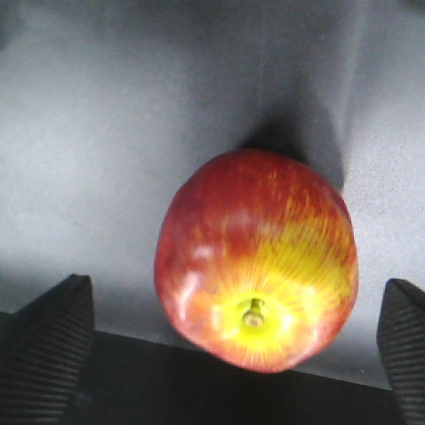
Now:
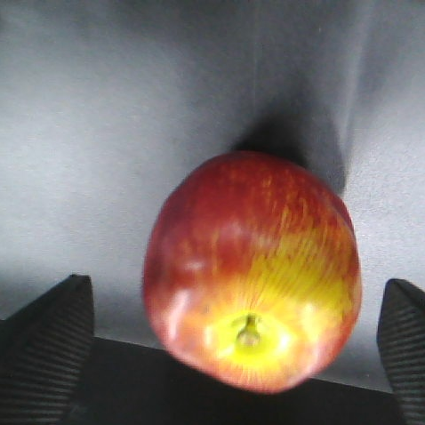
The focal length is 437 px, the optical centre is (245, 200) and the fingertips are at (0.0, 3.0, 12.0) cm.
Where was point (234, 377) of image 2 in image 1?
[238, 357]
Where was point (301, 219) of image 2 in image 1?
[304, 208]
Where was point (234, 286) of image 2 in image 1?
[241, 268]
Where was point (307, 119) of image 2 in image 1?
[308, 121]
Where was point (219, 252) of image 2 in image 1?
[228, 237]
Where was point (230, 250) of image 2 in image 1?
[239, 235]
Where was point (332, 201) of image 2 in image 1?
[332, 195]
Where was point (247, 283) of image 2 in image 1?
[254, 266]
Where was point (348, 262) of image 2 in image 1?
[346, 250]
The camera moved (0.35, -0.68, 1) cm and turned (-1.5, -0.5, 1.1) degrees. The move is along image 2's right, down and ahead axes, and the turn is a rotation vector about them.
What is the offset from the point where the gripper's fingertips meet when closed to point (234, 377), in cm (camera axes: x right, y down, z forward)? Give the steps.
Match in image 1: (238, 357)
Lens distortion: small
Without the rotation = (238, 357) rotated by (1.5, 0.5, -1.1) degrees = (245, 344)
Disparity in y = 344 − 377 = -33 px
Pixels from centre = 344 − 200 = 144 px
Depth = (focal length × move down − pixels from centre × move ahead) ÷ disparity = (437 × (-0.68) − 144 × 1) ÷ (-33) = (-297.16 − 144) ÷ (-33) = -441.16 ÷ (-33) = 13.4 cm
Right of the camera = (x − centre x) × depth ÷ focal length = (234 − 245) × 13.4 ÷ 437 = -0.3 cm
Down from the camera = (y − centre y) × depth ÷ focal length = (377 − 200) × 13.4 ÷ 437 = 5.4 cm
Offset = (right, down, depth) − fingertips = (-0.3, 5.4, 13.4) − (0.0, 3.0, 12.0) = (-0.3, 2.4, 1.4) cm
Between the fingers? no
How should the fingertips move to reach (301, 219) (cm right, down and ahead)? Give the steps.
Match in image 1: (304, 208)
Lens distortion: small
Without the rotation = (304, 208) rotated by (1.5, 0.5, -1.1) degrees = (308, 195)
Disparity in y = 195 − 219 = -24 px
Pixels from centre = 195 − 200 = -5 px
Depth = (focal length × move down − pixels from centre × move ahead) ÷ disparity = (437 × (-0.68) − (-5) × 1) ÷ (-24) = (-297.16 − (-5)) ÷ (-24) = -292.16 ÷ (-24) = 12.2 cm
Right of the camera = (x − centre x) × depth ÷ focal length = (301 − 245) × 12.2 ÷ 437 = 1.6 cm
Down from the camera = (y − centre y) × depth ÷ focal length = (219 − 200) × 12.2 ÷ 437 = 0.5 cm
Offset = (right, down, depth) − fingertips = (1.6, 0.5, 12.2) − (0.0, 3.0, 12.0) = (1.6, -2.5, 0.2) cm
Between the fingers? no
